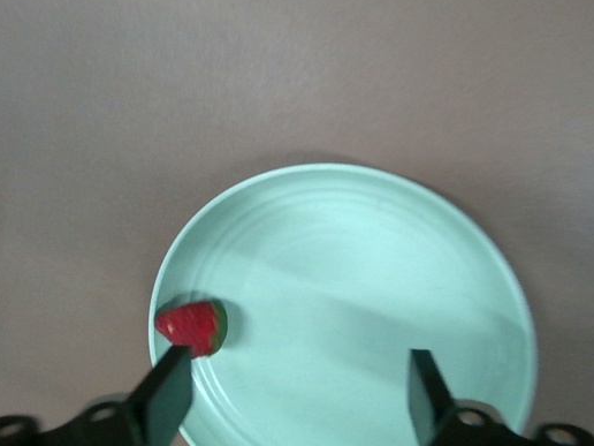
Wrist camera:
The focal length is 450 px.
the point at (375,279) depth value = 0.237 metres
camera range to the point at (495,402) = 0.222 metres
line length the point at (396,429) to the point at (299,424) = 0.056 metres
straight-line distance the point at (173,58) to the point at (169,232) = 0.098 metres
